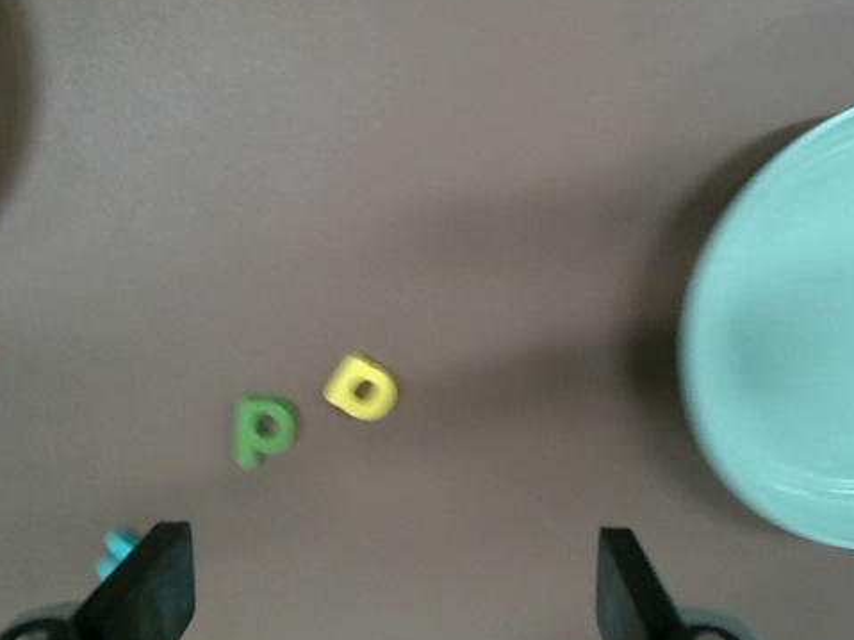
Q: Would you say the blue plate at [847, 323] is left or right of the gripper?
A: Hmm, right.
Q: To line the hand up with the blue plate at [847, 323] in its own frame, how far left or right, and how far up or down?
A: Go 18.8 cm right and 3.0 cm up.
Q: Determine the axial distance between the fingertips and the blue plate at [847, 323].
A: About 14.0 cm.
